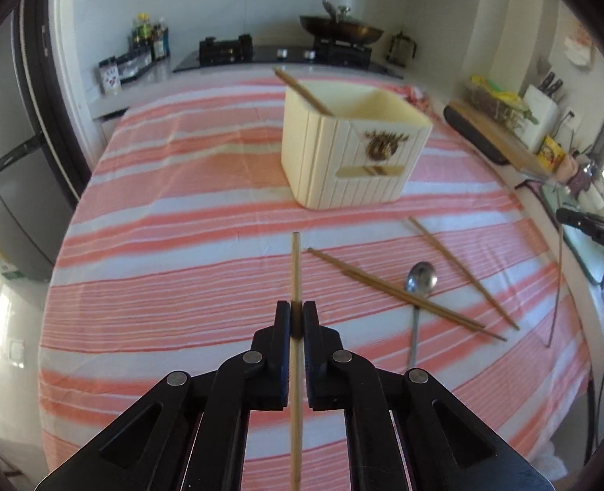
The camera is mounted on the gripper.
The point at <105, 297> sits 20 centimeters from the camera.
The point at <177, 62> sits 60 centimeters from the camera.
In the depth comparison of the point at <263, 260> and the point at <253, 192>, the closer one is the point at <263, 260>.
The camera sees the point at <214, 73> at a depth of 48 centimeters.
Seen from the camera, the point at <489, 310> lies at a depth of 24 centimeters.
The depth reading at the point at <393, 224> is 30 centimeters.
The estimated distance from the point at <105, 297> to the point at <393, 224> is 35 centimeters.
